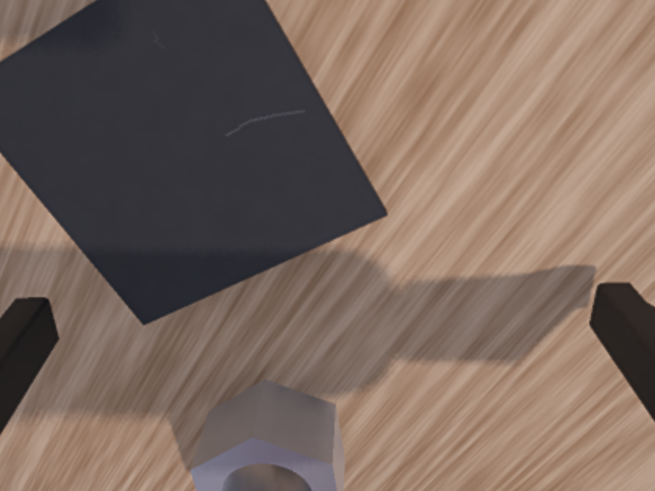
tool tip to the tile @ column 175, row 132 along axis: 1cm
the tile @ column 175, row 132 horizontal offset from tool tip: Left by 3cm
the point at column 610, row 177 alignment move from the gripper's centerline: Right by 6cm, up by 3cm
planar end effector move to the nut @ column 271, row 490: Left by 1cm, down by 6cm
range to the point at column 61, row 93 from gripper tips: 7cm
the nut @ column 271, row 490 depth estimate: 14cm
